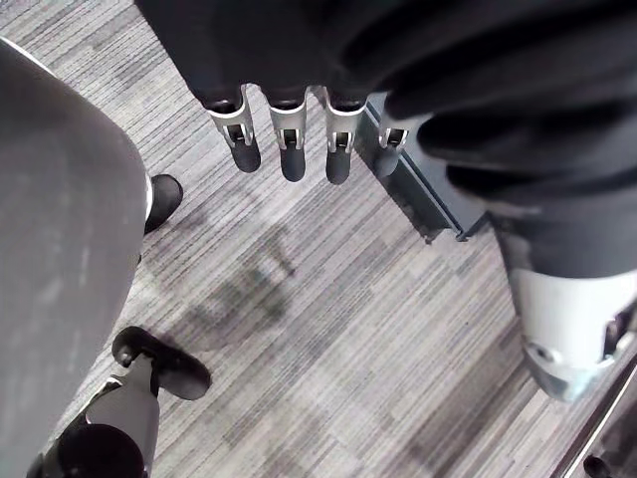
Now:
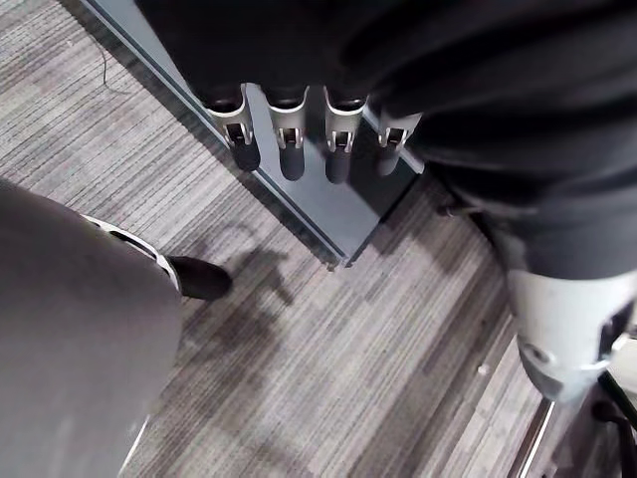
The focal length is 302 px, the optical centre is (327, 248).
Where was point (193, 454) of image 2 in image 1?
[303, 386]
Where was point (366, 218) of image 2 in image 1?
hidden
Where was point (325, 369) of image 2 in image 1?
[415, 332]
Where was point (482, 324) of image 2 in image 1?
hidden
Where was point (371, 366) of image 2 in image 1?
[454, 335]
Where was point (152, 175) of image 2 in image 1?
hidden
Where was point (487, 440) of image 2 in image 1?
[547, 415]
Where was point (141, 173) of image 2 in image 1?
hidden
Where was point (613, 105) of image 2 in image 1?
on the gripper
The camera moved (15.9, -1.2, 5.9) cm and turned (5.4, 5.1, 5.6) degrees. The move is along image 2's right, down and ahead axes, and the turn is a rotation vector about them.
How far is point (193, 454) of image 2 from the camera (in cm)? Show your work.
In image 1: (303, 386)
Lens distortion: small
Corrected for the turn = (303, 386) rotated by (-5.4, -5.1, -5.6) degrees = (290, 427)
Parallax in x = 290 - 193 = 97 px
Pixels from centre = 290 - 327 = -37 px
Depth = (focal length · move right - pixels from centre · move ahead) / parallax = (302 · 15.9 - (-37) · 5.9) / 97 = (4801.8 - (-218.3)) / 97 = 5020.1 / 97 = 51.8 cm
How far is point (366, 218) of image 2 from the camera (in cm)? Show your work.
In image 1: hidden, so can't triangulate
Estimated depth ≈ 52.1 cm
